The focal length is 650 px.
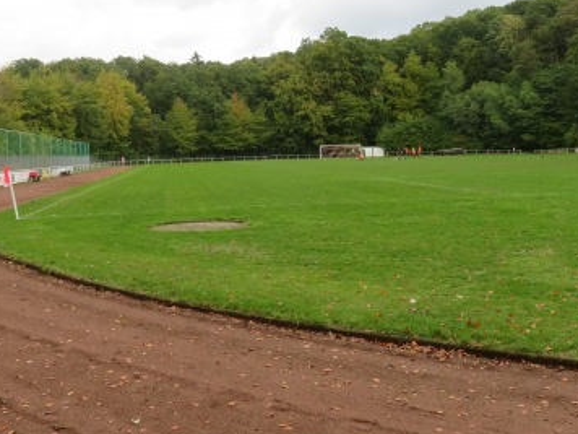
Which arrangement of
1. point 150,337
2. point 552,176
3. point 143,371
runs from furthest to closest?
point 552,176, point 150,337, point 143,371

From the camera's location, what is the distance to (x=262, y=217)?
61.3 ft

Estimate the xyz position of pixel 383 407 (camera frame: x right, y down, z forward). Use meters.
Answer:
(0.79, 1.58, 5.52)

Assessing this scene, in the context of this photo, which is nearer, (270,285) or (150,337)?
(150,337)

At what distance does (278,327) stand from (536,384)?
3079 mm

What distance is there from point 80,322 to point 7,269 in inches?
181

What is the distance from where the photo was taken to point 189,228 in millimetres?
16743

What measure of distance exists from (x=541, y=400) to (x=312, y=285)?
14.9 ft

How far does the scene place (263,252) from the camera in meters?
12.7

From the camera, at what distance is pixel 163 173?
58.4 m

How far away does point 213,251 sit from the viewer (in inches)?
514

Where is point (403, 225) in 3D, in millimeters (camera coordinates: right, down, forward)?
(2784, 192, 15894)

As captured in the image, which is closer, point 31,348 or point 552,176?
point 31,348

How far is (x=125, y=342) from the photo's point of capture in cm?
747

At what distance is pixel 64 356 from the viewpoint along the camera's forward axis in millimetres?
6966

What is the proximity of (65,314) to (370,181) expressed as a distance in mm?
25954

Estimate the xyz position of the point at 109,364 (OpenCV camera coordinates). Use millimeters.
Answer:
(-1810, 1488, 6704)

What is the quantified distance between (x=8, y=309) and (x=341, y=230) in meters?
8.21

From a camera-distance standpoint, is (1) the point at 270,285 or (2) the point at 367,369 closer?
(2) the point at 367,369

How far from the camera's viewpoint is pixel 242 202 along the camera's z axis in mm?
23533

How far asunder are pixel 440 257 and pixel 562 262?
198 cm

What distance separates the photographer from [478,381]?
6.08 m

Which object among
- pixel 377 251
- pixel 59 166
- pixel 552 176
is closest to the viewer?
pixel 377 251
